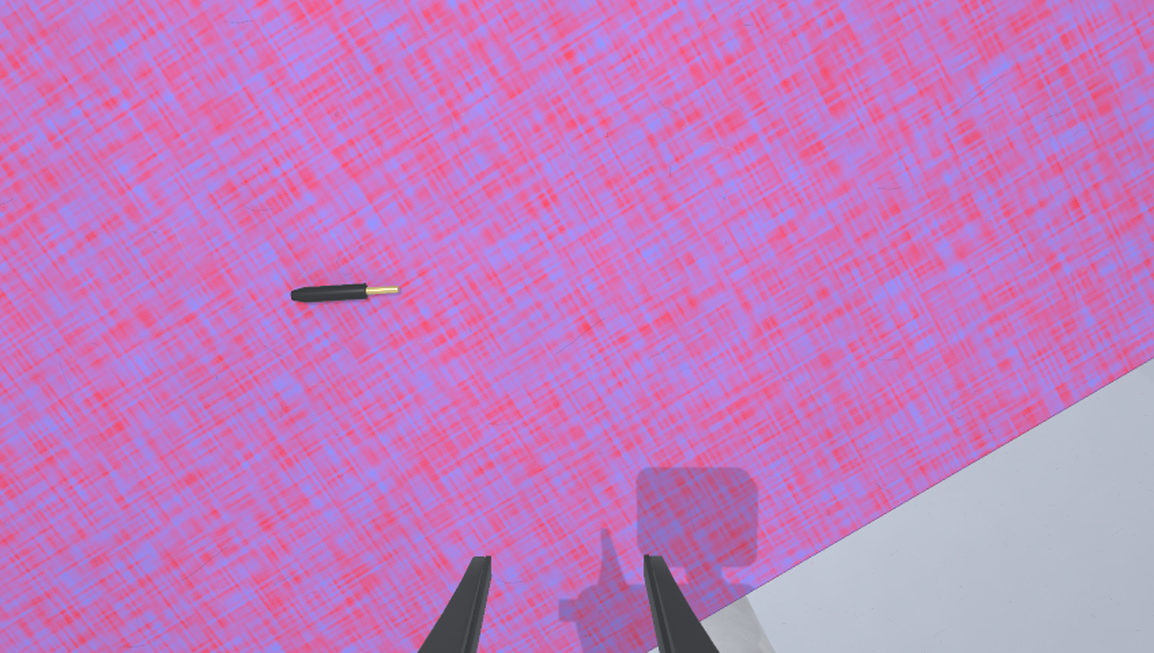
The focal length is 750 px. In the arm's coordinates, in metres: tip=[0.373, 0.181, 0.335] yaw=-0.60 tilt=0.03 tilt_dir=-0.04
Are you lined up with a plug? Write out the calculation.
Plug: pixel (339, 293)
Going straight down, the gripper lands at: (555, 338)
Offset right in the picture: about -0.117 m
Offset up in the picture: about 0.028 m
Picture right, in the arm's axes = (cos(yaw), sin(yaw)) = (cos(-0.60), sin(-0.60)) = (0.825, -0.565)
Picture up, in the arm's axes = (-sin(yaw), cos(yaw)) = (0.565, 0.825)
Move = offset right * picture right + offset up * picture up = -0.117 * (0.825, -0.565) + 0.028 * (0.565, 0.825) = (-0.081, 0.089) m
Target = tip + move = (0.373, 0.181) + (-0.081, 0.089) = (0.292, 0.270) m
Length of the move = sqrt((-0.081)^2 + 0.089^2) = 0.120 m
Lined up (within 0.02 m)? 0.120 >= 0.02, so no
